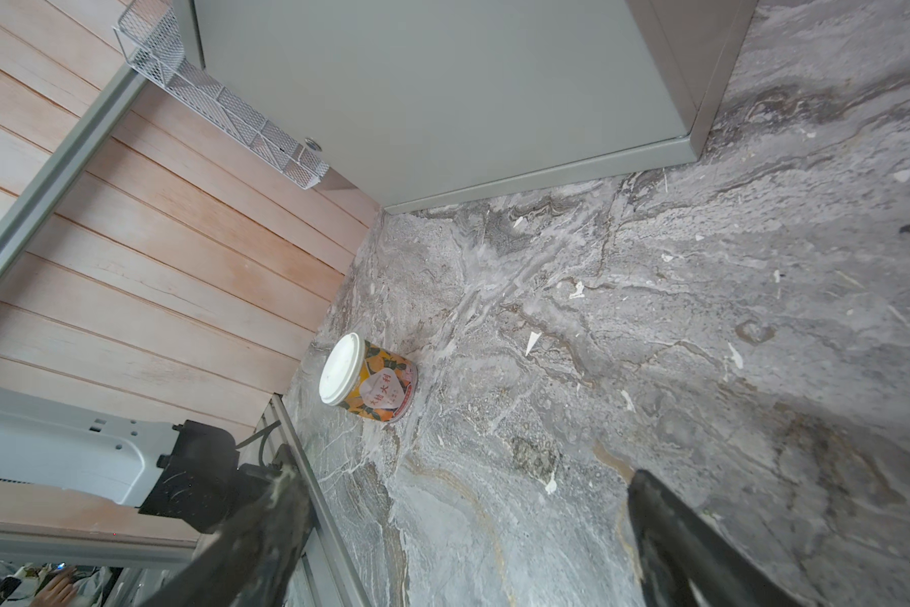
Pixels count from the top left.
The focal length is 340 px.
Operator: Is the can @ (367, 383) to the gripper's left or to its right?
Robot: I'd say left.
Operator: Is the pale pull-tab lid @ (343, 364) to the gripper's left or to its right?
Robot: I'd say left.
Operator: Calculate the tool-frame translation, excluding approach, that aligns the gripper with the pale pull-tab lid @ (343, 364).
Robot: Move 10.9 cm to the left and 10.9 cm down.
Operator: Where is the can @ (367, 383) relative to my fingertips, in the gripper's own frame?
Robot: In the end effector's frame, the offset from the fingertips to the can @ (367, 383) is 8.6 cm to the left, 12.0 cm down and 18.4 cm forward.
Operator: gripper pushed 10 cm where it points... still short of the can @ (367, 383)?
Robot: yes
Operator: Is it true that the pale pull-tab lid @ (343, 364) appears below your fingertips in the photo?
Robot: No.
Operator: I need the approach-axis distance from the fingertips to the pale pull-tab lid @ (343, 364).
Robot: That'd be 19.7 cm.
